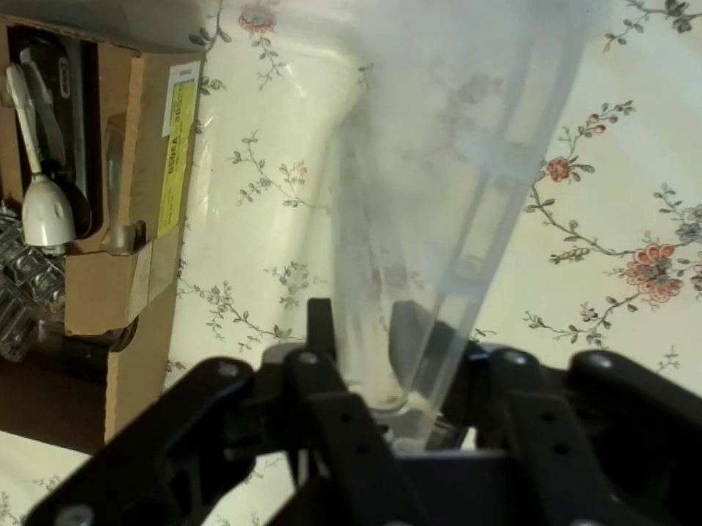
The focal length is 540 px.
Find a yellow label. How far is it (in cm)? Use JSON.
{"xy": [183, 90], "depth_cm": 34.1}
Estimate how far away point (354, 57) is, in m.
0.347
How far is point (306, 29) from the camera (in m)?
0.347
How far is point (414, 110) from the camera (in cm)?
34.9
